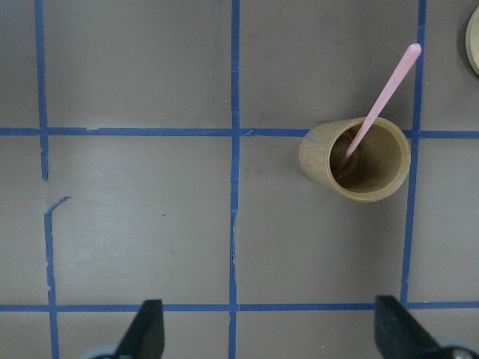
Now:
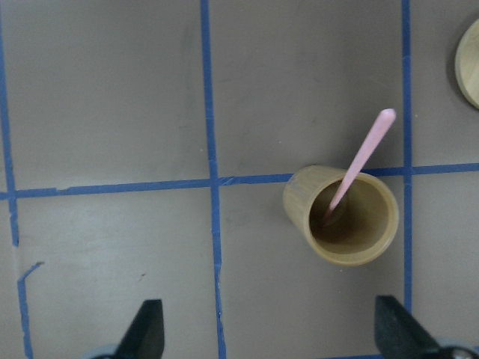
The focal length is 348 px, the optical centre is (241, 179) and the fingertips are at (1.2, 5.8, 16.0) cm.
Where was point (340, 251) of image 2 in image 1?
[356, 191]
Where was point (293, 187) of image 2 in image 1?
[311, 139]
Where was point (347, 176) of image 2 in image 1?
[368, 118]
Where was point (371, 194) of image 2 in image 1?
[386, 140]
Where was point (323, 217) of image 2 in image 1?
[339, 167]
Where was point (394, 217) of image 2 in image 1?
[407, 160]
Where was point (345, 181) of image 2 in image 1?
[366, 123]
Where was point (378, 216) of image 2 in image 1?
[390, 163]
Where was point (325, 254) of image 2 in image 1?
[343, 191]
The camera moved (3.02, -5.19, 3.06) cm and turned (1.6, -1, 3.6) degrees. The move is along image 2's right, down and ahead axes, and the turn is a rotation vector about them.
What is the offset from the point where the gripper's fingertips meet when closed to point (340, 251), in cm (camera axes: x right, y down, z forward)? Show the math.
In image 1: (356, 191)
Lens distortion: small
Without the rotation = (356, 191) rotated by (-1.6, 1, -3.6) degrees = (364, 193)
Shift in y = 193 - 251 = -58 px
Pixels from centre = 193 - 179 = 14 px
Depth = (focal length × move down - pixels from centre × move ahead) / shift = (348 × (-5.19) - 14 × 3.06) / (-58) = (-1806.12 - 42.84) / (-58) = -1848.96 / (-58) = 31.9 cm
Right of the camera = (x - centre x) × depth / focal length = (340 - 241) × 31.9 / 348 = 9.1 cm
Down from the camera = (y - centre y) × depth / focal length = (251 - 179) × 31.9 / 348 = 6.6 cm
From the fingertips = (right, down, depth) - fingertips = (9.1, 6.6, 31.9) - (1.2, 5.8, 16.0) = (7.9, 0.8, 15.9) cm
Between the fingers? no
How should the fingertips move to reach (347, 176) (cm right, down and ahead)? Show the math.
In image 1: (368, 118)
Lens distortion: small
Without the rotation = (368, 118) rotated by (-1.6, 1, -3.6) degrees = (370, 120)
Shift in y = 120 - 176 = -56 px
Pixels from centre = 120 - 179 = -59 px
Depth = (focal length × move down - pixels from centre × move ahead) / shift = (348 × (-5.19) - (-59) × 3.06) / (-56) = (-1806.12 - (-180.54)) / (-56) = -1625.58 / (-56) = 29.0 cm
Right of the camera = (x - centre x) × depth / focal length = (347 - 241) × 29.0 / 348 = 8.8 cm
Down from the camera = (y - centre y) × depth / focal length = (176 - 179) × 29.0 / 348 = -0.2 cm
From the fingertips = (right, down, depth) - fingertips = (8.8, -0.2, 29.0) - (1.2, 5.8, 16.0) = (7.6, -6.0, 13.0) cm
Between the fingers? no
